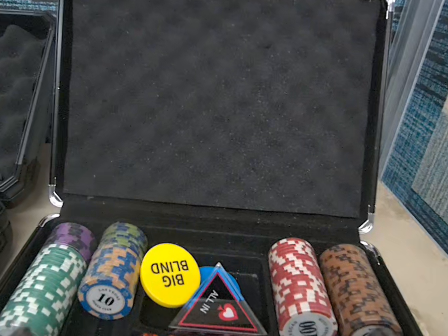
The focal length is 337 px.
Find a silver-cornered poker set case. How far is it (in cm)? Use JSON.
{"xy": [222, 99], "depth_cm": 31.9}
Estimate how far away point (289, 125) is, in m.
0.319
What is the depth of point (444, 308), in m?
0.295
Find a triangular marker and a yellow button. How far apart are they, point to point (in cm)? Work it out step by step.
Triangular marker: at (216, 306), depth ≈ 25.4 cm
Yellow button: at (170, 275), depth ≈ 26.8 cm
Gap across the image ≈ 4.0 cm
Depth gap = 26.8 - 25.4 = 1.4 cm
Total distance = √(gap across the image² + depth gap²) = √(4.0² + 1.4²) = 4.2 cm
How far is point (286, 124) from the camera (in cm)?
31.9
